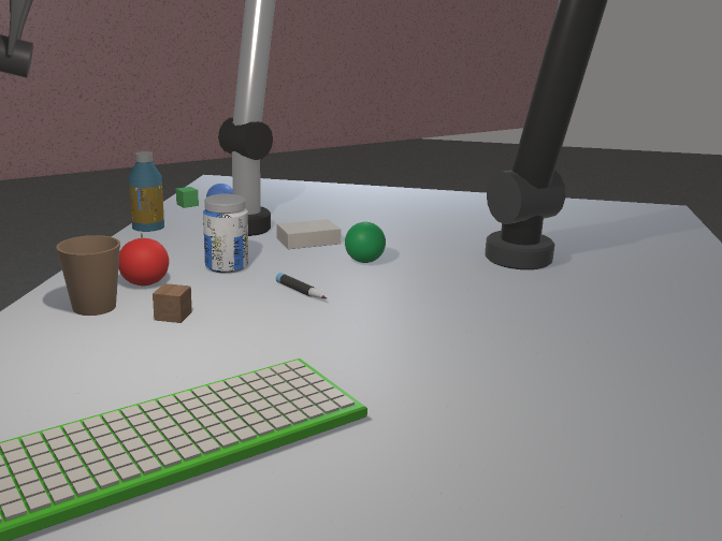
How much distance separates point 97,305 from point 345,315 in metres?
0.328

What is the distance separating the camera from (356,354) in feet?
3.041

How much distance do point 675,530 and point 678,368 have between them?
318mm

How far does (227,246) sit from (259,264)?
3.10 inches

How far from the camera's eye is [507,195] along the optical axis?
3.964ft

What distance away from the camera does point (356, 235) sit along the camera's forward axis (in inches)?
47.24

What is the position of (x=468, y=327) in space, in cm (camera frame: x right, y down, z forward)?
(14.1, 7.5, 101.3)

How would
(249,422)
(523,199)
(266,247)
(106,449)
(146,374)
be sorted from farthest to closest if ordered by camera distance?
(266,247) > (523,199) > (146,374) > (249,422) > (106,449)

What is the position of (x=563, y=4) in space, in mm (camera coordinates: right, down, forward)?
(278, -365, 1070)

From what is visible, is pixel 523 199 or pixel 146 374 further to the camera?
pixel 523 199

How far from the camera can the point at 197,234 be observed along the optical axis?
52.89 inches

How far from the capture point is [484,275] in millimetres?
1200

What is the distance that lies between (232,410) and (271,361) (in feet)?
0.461

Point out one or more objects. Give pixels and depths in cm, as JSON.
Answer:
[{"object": "cube", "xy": [172, 303], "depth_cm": 98.4}, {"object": "ball", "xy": [364, 242], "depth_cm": 119.5}, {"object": "marker", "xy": [298, 286], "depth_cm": 110.0}, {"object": "cup", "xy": [90, 273], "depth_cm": 97.6}]

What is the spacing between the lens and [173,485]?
26.47 inches

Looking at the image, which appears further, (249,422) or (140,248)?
(140,248)

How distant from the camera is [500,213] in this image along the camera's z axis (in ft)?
4.035

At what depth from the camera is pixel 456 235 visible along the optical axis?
4.552ft
